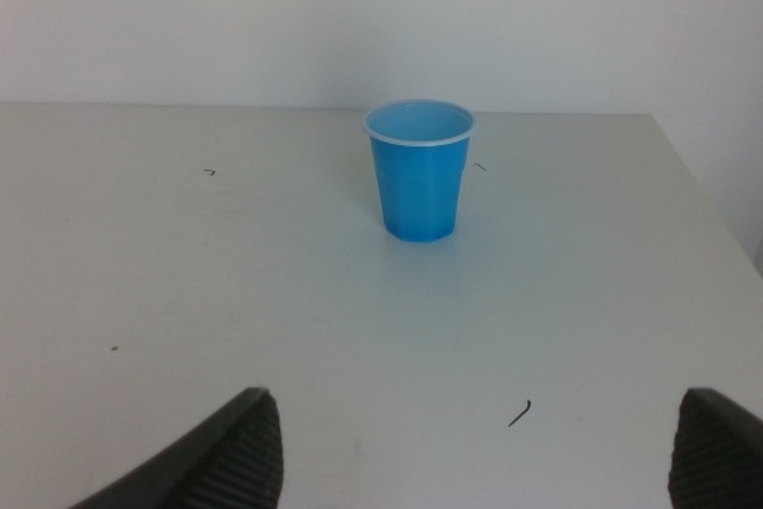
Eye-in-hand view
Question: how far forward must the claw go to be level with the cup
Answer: 34.3cm

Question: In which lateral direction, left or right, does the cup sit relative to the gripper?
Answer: left

